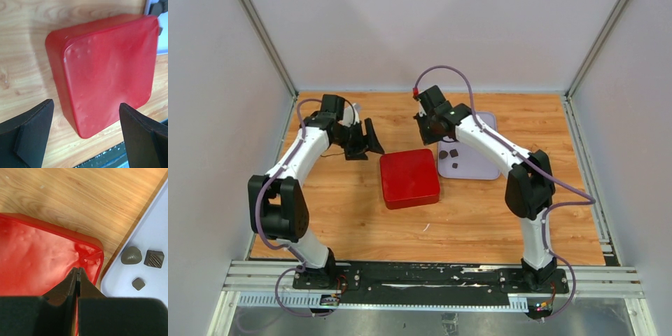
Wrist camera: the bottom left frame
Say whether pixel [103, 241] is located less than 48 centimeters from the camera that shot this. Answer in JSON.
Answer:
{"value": true}
